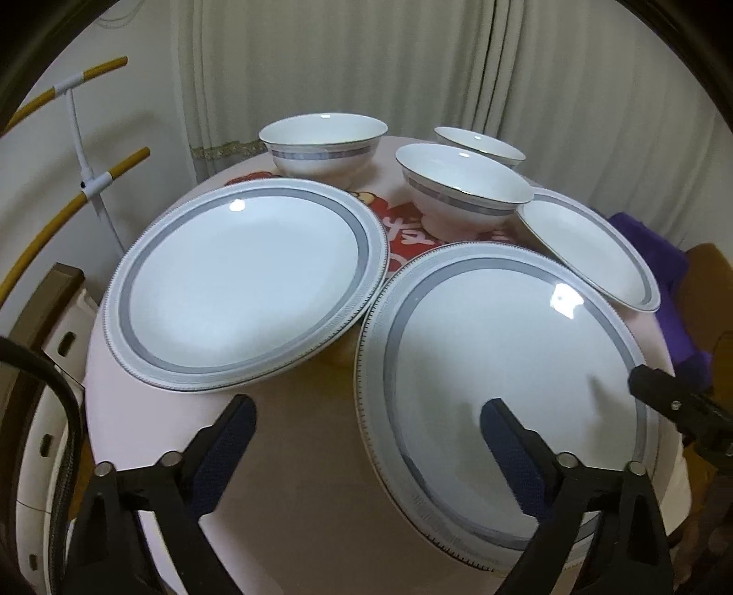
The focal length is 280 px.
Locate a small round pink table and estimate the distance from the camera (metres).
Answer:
(292, 457), 0.141 metres

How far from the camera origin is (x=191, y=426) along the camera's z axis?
0.467ft

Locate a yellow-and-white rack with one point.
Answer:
(86, 178)

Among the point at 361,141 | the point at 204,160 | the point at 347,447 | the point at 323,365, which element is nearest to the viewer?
the point at 347,447

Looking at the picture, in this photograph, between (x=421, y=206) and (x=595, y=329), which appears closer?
(x=595, y=329)

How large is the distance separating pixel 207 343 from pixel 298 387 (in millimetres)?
70

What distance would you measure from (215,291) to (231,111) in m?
1.456

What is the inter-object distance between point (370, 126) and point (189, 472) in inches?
14.93

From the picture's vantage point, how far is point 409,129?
1046mm

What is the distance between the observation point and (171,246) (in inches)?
8.23

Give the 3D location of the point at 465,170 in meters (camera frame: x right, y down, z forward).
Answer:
(0.115, -0.164, 0.284)

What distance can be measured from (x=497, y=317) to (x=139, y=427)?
10.29 inches

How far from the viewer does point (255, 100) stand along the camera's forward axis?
3.395 ft

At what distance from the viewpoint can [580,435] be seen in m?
0.140

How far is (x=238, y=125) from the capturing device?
1.151 m

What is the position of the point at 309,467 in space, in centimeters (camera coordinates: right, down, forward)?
(-2.9, 8.2, 13.8)

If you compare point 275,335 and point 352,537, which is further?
point 275,335

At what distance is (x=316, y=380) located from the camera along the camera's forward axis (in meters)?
0.171

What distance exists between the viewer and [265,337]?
181 mm

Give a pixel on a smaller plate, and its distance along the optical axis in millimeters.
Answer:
[591, 247], 301 millimeters
